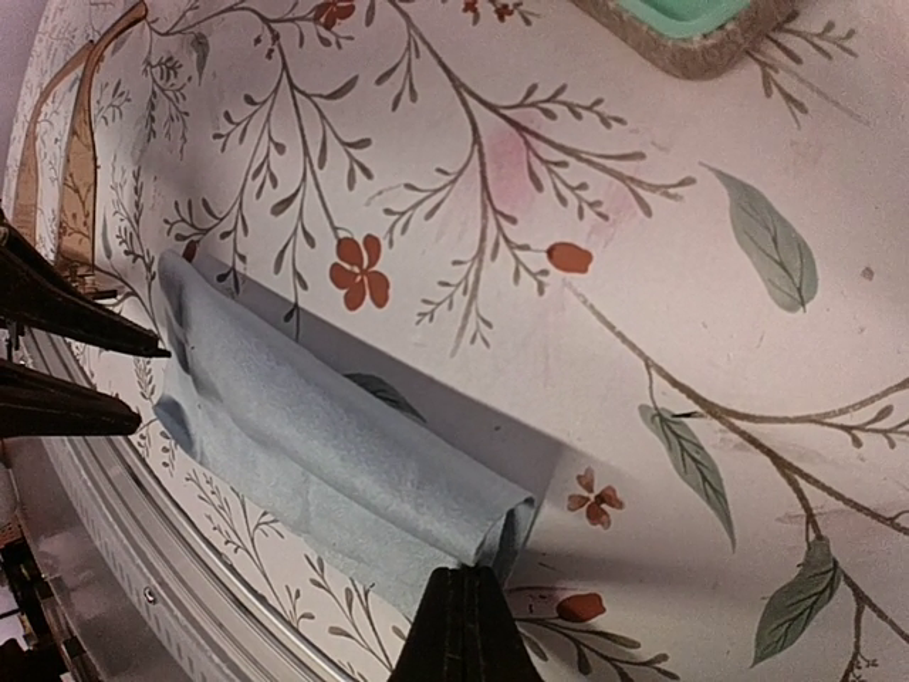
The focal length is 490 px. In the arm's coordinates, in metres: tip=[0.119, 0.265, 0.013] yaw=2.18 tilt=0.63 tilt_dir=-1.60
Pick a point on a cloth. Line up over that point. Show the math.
Cloth: at (379, 496)
Where the gripper would land: (476, 573)
Gap right in the picture ≈ -0.009 m
Gap up in the picture ≈ 0.025 m
Picture right, in the arm's axes = (cos(yaw), sin(yaw)) = (cos(2.18), sin(2.18)) = (-0.572, 0.820)
Picture up, in the arm's axes = (-sin(yaw), cos(yaw)) = (-0.820, -0.572)
Move = gap right · picture right + gap up · picture up = -0.009 · (-0.572, 0.820) + 0.025 · (-0.820, -0.572) = (-0.015, -0.022) m
Goal = tip + move = (0.119, 0.265) + (-0.015, -0.022) = (0.104, 0.243) m
Length of the move = √((-0.015)² + (-0.022)²) = 0.027 m
Lined up before the move (within 0.02 m)? 0.027 ≥ 0.02, so no
